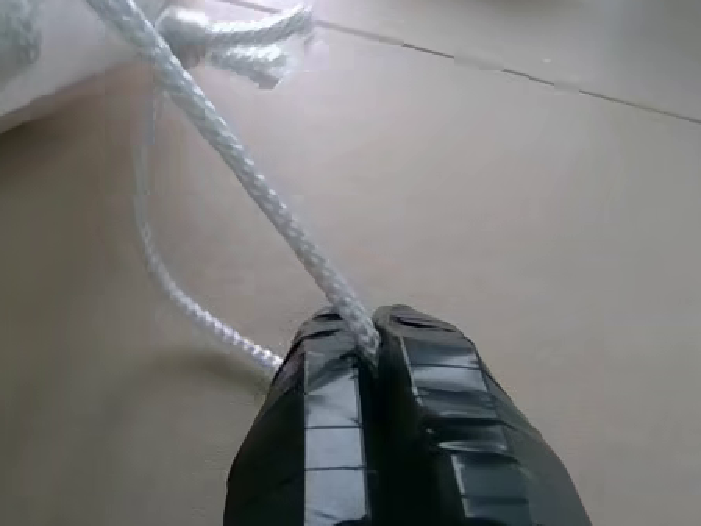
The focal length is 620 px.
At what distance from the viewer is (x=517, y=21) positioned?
23.7 centimetres

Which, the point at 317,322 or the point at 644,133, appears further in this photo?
the point at 644,133

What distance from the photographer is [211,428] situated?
3.89 inches

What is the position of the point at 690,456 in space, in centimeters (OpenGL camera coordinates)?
(6.0, -3.4, -11.3)

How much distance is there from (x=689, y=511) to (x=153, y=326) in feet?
0.31

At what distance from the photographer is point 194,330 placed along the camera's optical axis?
10.9 cm

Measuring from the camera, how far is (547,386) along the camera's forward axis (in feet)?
0.39

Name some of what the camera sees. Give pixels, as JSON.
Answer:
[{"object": "white cord", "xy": [224, 142]}]

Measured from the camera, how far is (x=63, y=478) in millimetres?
88

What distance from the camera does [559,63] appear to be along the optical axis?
8.67 inches

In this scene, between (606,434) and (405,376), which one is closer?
(405,376)

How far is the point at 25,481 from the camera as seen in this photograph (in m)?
0.09

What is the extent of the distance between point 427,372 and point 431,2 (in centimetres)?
19.9

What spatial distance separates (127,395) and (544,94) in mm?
162

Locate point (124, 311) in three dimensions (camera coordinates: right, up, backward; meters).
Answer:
(-0.041, -0.009, -0.109)

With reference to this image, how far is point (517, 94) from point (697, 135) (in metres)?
0.06

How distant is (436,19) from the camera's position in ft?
0.74

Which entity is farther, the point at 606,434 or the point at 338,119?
the point at 338,119
